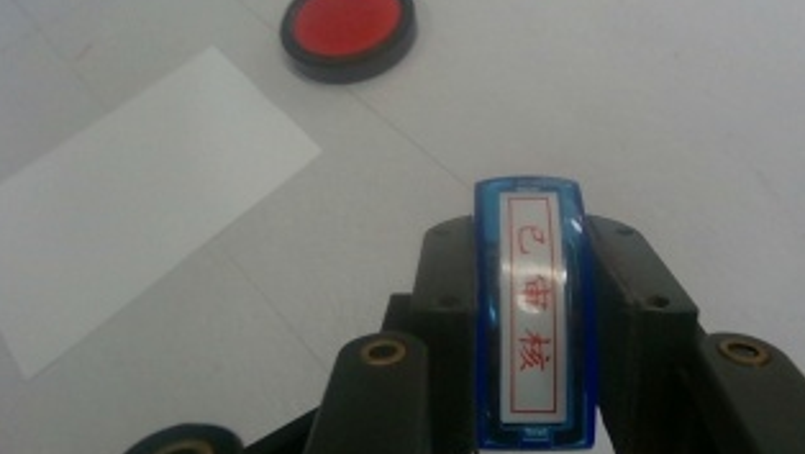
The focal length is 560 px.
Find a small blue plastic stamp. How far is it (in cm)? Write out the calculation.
Pixel: (534, 255)
Endpoints: (533, 177), (536, 447)
Apparent size = sqrt((536 - 533)**2 + (447 - 177)**2) = 270 px
True size ~ 4.3 cm
Depth = focal length * true size / apparent size = 560 * 4.3 / 270 = 8.9 cm
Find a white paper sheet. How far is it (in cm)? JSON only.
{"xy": [96, 219], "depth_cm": 25.0}
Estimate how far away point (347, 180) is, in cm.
24.7
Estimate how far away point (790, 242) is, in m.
0.21
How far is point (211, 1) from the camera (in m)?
0.32
